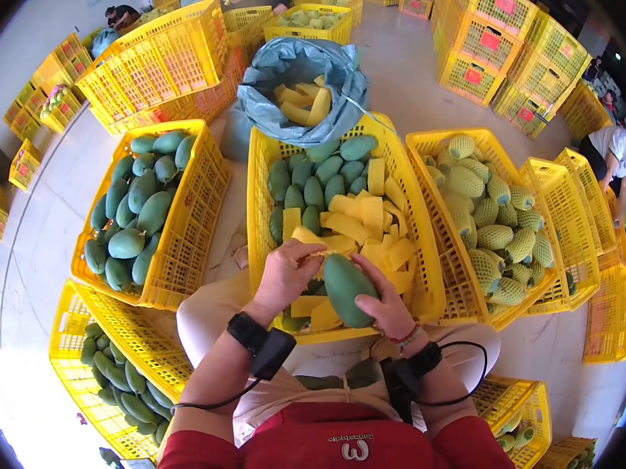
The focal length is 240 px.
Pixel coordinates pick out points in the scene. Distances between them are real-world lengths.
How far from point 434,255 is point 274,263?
0.38 m

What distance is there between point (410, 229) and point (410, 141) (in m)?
0.26

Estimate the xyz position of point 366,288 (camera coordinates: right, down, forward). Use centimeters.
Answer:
(7.4, 7.6, 32.2)

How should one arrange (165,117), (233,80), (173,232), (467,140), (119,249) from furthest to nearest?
1. (233,80)
2. (165,117)
3. (467,140)
4. (173,232)
5. (119,249)

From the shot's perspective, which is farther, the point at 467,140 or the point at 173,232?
the point at 467,140

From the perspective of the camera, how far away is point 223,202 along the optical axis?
34.83 inches

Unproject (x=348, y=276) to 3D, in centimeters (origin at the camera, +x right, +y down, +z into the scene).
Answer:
(4.9, 5.8, 32.7)

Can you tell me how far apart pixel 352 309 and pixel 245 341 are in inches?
5.96

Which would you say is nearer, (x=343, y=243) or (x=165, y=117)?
(x=343, y=243)

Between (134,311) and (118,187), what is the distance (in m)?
0.47

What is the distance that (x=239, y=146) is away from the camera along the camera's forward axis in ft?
2.76

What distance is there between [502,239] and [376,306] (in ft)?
1.72

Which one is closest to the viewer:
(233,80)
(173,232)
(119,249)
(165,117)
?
(119,249)

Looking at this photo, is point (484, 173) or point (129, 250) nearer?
point (129, 250)

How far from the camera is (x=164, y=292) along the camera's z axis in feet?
1.79

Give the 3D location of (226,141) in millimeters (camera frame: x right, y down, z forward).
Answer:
(-358, -384, 896)

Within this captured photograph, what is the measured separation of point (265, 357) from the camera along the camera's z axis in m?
0.26

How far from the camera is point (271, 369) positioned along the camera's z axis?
0.26 m

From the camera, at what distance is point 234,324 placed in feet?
0.93

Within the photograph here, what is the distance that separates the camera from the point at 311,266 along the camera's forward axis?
34.1cm

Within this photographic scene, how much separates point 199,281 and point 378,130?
79.3cm

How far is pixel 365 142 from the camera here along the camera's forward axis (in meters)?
0.73

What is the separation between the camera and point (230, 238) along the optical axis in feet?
2.83
